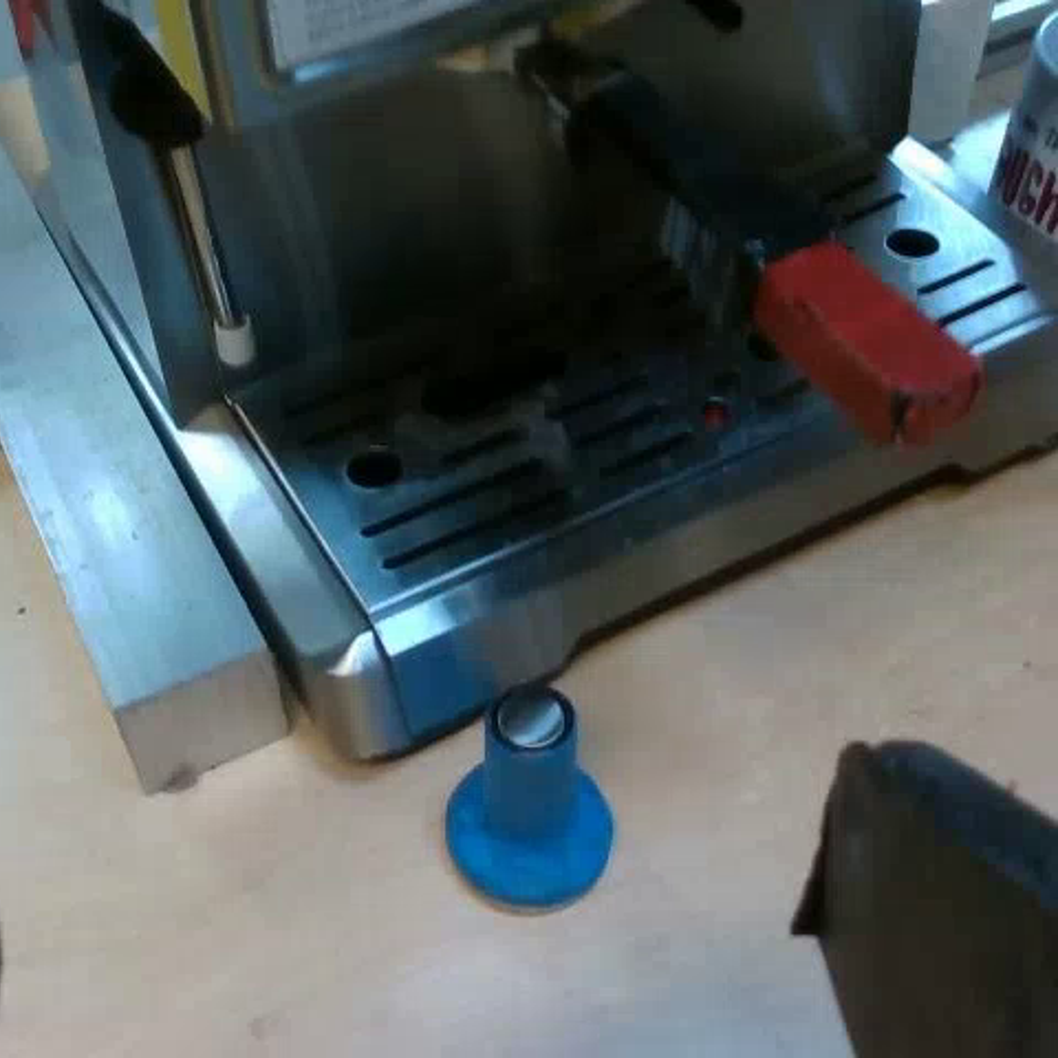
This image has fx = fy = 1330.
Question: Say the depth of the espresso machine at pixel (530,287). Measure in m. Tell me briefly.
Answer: I'd estimate 0.496 m.

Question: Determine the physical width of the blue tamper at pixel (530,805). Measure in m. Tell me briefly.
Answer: About 0.049 m, judging by the image.

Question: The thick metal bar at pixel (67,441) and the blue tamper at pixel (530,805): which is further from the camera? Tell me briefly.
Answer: My answer is the thick metal bar.

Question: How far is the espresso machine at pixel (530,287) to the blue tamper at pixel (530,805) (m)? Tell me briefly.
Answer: Approximately 0.210 m.

